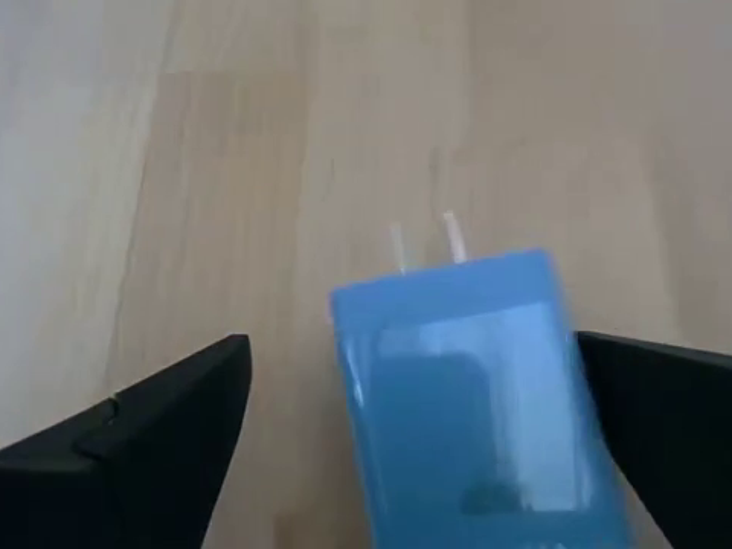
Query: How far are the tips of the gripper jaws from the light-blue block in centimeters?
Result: 2 cm
